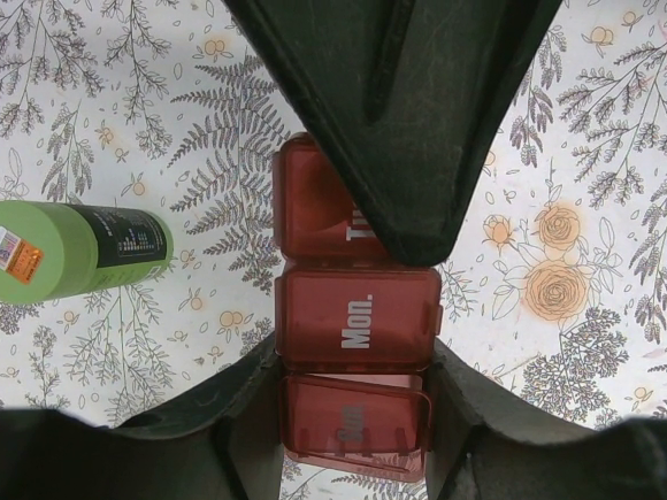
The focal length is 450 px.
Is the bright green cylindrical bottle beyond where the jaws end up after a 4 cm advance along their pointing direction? yes
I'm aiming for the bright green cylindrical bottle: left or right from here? left
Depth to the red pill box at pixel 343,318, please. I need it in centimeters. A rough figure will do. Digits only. 11
